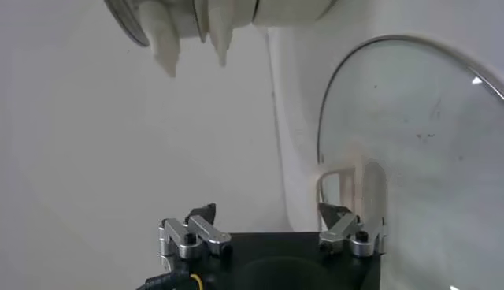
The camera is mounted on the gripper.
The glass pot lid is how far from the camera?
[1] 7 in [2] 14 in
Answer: 1
